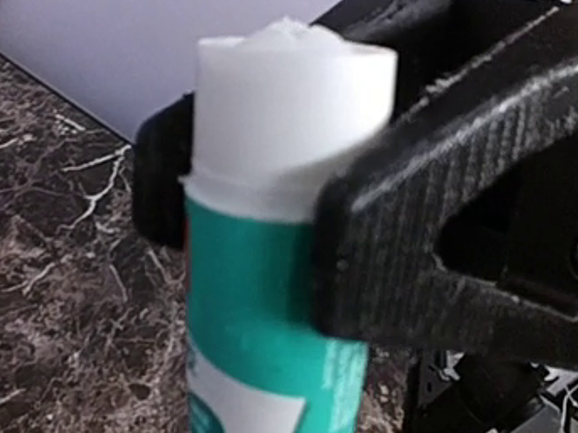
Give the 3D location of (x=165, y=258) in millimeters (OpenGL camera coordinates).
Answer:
(-118, -41, -547)

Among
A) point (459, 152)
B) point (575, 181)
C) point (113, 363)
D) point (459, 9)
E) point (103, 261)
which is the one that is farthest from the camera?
point (103, 261)

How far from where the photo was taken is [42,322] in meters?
0.410

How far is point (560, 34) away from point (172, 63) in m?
0.655

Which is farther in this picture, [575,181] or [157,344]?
[157,344]

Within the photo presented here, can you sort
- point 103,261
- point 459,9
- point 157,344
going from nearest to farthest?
point 459,9 → point 157,344 → point 103,261

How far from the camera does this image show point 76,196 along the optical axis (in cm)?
54.0

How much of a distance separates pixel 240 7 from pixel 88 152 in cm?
23.9

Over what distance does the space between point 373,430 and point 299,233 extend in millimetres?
516

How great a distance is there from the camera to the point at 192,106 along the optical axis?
64 mm

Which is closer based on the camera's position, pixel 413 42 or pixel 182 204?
pixel 182 204

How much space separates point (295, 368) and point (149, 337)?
16.77 inches

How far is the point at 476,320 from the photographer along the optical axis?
0.070 meters

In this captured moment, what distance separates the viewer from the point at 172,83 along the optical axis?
27.36 inches

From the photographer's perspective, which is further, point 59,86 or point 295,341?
point 59,86

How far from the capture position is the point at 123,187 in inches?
23.37

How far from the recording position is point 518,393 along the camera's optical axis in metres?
0.462

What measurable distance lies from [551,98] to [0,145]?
565 millimetres

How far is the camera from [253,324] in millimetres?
59

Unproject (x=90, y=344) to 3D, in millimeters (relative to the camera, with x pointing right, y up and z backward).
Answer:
(-153, -99, -421)

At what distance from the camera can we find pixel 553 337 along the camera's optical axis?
8.6 centimetres

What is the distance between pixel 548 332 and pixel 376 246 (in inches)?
1.94

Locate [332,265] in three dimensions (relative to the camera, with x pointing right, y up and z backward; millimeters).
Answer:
(4, -4, -51)
